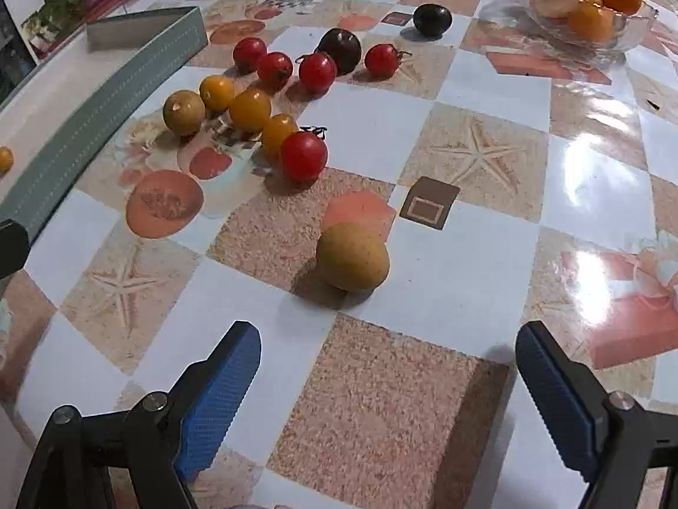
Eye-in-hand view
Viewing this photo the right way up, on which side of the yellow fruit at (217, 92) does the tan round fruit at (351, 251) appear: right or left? Right.
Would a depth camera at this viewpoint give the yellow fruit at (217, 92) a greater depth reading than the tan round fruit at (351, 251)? Yes.
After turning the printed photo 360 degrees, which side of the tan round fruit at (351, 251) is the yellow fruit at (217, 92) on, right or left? Left.
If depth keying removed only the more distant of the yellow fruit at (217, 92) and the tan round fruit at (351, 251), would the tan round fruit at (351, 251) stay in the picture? Yes.
